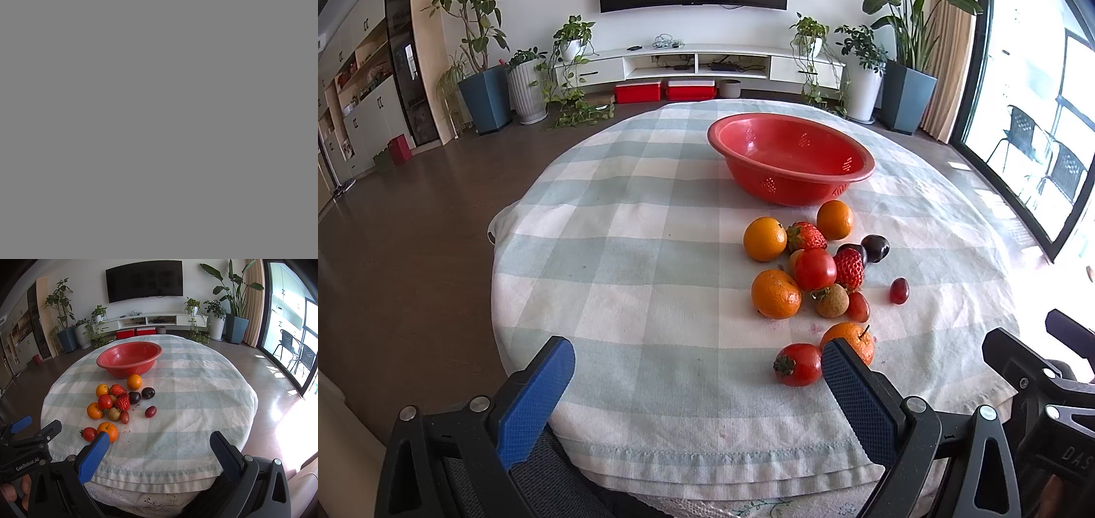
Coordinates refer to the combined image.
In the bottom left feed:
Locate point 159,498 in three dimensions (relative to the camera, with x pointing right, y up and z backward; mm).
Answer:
(0, -144, -130)

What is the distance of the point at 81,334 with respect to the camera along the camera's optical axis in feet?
5.61

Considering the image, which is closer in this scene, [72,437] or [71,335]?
[72,437]

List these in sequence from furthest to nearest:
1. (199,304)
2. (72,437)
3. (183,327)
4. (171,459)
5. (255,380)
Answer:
(183,327), (199,304), (255,380), (72,437), (171,459)

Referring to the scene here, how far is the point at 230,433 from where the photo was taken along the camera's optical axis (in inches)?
7.88

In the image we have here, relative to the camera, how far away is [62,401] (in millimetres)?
282

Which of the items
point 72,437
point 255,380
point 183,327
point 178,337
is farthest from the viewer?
point 183,327

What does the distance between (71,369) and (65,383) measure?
10.3 cm

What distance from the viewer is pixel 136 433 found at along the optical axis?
216 mm

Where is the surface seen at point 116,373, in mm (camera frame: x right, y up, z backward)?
(-109, 61, -296)

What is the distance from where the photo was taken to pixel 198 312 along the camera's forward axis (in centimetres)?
164.7

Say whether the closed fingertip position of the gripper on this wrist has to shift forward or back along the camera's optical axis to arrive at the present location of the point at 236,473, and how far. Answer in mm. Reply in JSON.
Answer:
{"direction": "back", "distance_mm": 75}

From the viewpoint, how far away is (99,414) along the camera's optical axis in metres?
0.23

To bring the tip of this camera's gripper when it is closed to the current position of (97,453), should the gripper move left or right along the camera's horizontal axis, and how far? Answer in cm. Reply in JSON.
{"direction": "left", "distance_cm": 4.9}

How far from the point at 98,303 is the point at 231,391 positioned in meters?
2.58

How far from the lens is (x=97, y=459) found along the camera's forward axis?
76 millimetres

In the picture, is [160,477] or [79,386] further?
[79,386]

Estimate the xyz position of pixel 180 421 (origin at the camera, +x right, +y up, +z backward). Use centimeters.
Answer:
(4.1, -4.7, -22.9)

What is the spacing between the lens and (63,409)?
0.854 feet

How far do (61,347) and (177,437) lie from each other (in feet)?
10.81

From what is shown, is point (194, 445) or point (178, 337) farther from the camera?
point (178, 337)

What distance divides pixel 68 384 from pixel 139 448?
0.34 meters

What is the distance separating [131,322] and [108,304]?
0.63 m

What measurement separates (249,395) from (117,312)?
2.46 metres

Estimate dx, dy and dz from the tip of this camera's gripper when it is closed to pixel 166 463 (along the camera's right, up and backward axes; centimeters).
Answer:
(1.0, -6.7, -4.1)

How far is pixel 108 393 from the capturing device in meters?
0.27

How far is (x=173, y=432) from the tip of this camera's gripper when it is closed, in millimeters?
91
